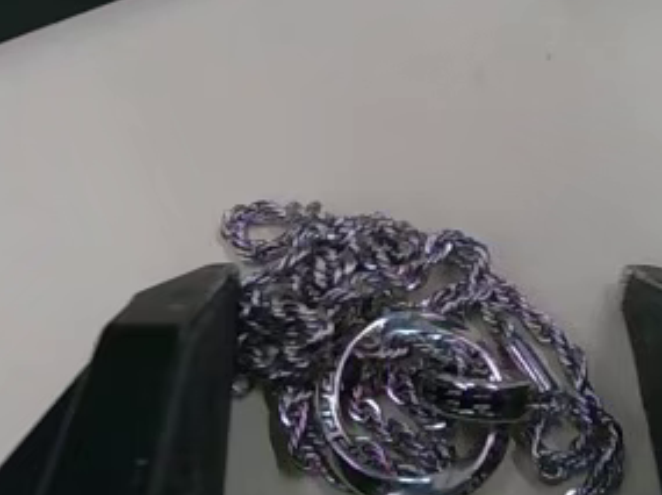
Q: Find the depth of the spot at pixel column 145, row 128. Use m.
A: Roughly 0.121 metres.
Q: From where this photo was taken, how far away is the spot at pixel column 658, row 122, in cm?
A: It's roughly 11.8 centimetres from the lens.
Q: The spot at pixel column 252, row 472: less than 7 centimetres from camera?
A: No.
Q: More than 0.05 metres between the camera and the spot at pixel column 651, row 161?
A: Yes.
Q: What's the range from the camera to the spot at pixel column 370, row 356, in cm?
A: 10.0 centimetres.
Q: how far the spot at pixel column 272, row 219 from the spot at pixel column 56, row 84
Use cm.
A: About 3.7 centimetres, straight-line.
